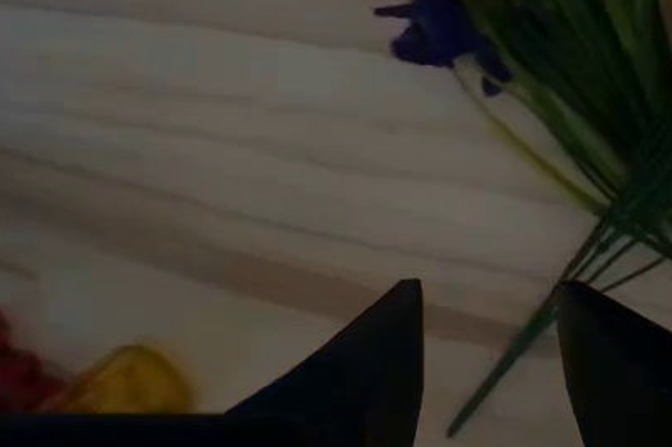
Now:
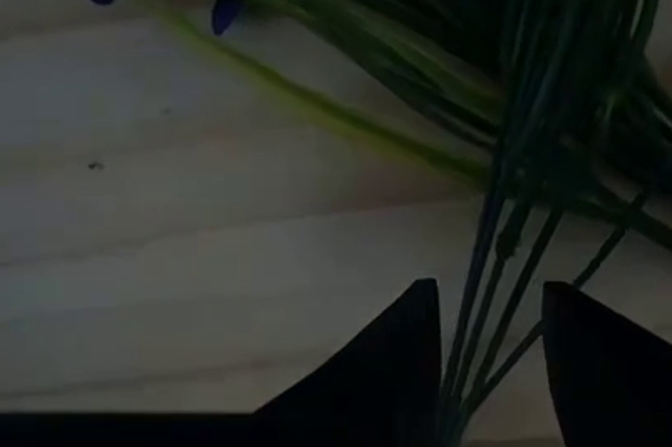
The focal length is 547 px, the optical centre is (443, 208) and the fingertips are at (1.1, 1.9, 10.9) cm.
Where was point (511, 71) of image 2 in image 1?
[636, 164]
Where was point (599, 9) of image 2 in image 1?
out of view
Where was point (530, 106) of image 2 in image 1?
[637, 191]
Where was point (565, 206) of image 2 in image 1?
[640, 239]
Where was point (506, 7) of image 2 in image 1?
[643, 141]
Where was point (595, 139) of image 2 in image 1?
[668, 211]
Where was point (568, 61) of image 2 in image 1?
[664, 177]
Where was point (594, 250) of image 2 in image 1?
[647, 263]
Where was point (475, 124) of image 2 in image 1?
[605, 187]
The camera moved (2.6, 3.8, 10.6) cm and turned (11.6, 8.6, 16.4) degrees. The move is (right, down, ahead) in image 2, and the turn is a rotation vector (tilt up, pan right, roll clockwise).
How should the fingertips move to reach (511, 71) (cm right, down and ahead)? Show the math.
Same point in image 1: (636, 164)
Lens distortion: small
Corrected for the turn = (636, 164) rotated by (-11.6, -8.6, -16.4) degrees = (544, 234)
Disparity in y = 234 − 71 = 163 px
Pixels from centre = 234 − 208 = 26 px
Depth = (focal length × move down − pixels from centre × move ahead) / disparity = (547 × 3.8 − 26 × 10.6) / 163 = (2078.6 − 275.6) / 163 = 1803 / 163 = 11.1 cm
Right of the camera = (x − centre x) × depth / focal length = (511 − 443) × 11.1 / 547 = 1.4 cm
Down from the camera = (y − centre y) × depth / focal length = (71 − 208) × 11.1 / 547 = -2.8 cm
From the fingertips = (right, down, depth) − fingertips = (1.4, -2.8, 11.1) − (1.1, 1.9, 10.9) = (0.3, -4.7, 0.2) cm
Between the fingers? no
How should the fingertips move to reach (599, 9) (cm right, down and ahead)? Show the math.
Same point in image 1: out of view, so can't triangulate
Depth ≈ 9.6 cm
Right of the camera = (x − centre x) × depth / focal length = (599 − 443) × 9.6 / 547 = 2.7 cm
Down from the camera = (y − centre y) × depth / focal length = (9 − 208) × 9.6 / 547 = -3.5 cm
From the fingertips = (right, down, depth) − fingertips = (2.7, -3.5, 9.6) − (1.1, 1.9, 10.9) = (1.6, -5.4, -1.3) cm
Between the fingers? no
